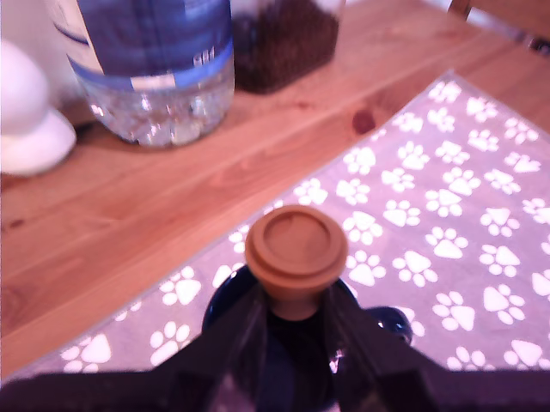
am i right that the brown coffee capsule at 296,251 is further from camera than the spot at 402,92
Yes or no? no
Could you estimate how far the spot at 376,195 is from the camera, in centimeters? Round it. Roughly 37 cm.
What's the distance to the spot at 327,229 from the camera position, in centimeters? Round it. Roughly 11 cm.
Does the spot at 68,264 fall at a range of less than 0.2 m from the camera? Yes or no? no
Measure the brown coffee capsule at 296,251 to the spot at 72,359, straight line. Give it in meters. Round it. Straight line: 0.24 m.
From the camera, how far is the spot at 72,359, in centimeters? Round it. 27 cm or so.
